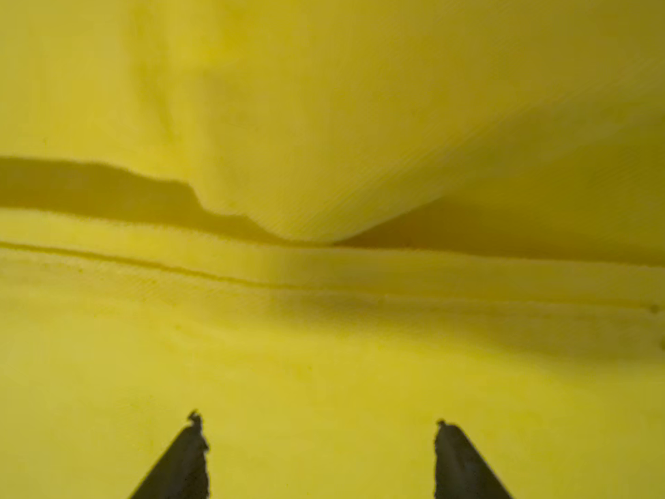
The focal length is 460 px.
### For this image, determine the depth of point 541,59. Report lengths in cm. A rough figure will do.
11

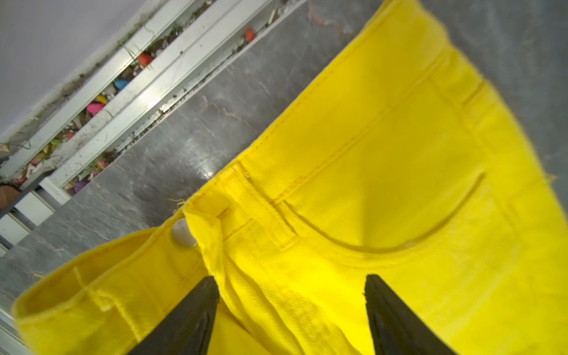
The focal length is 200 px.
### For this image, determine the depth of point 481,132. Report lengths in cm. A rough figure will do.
11

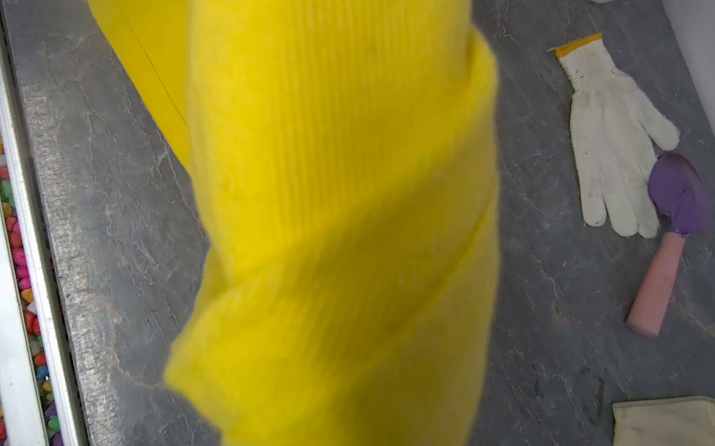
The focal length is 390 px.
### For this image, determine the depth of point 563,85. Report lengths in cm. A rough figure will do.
44

